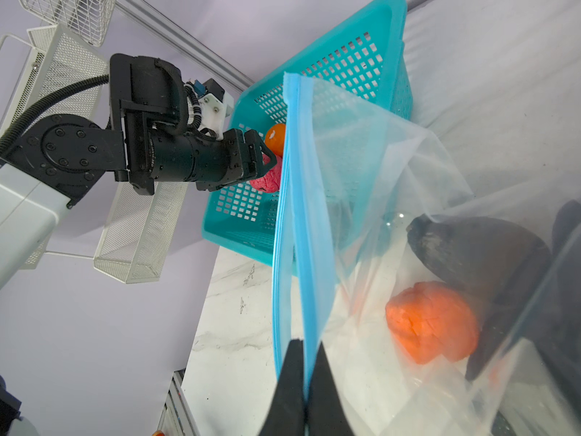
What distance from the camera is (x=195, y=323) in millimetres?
675

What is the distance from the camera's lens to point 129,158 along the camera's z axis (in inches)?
9.72

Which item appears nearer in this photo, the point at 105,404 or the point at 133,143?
the point at 133,143

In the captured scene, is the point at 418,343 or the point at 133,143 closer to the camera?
the point at 418,343

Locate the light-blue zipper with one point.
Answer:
(298, 189)

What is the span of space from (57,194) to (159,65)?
0.148 metres

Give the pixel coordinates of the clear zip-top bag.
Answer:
[393, 170]

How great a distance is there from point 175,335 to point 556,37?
0.812 meters

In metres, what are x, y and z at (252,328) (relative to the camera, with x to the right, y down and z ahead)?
(-0.064, 0.181, 0.438)

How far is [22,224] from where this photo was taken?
0.700 feet

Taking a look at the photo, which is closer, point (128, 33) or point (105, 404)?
point (128, 33)

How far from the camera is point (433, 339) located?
0.622ft

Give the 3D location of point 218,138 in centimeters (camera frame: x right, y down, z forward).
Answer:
(-10.1, -10.6, 35.0)

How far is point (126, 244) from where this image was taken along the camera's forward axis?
528mm

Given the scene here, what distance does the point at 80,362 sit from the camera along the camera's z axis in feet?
1.780

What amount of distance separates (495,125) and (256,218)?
0.388 meters

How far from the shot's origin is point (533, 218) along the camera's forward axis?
0.600 ft

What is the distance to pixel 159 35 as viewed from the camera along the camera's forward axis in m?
0.545

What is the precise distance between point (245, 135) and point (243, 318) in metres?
0.311

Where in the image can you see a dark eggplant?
(479, 249)
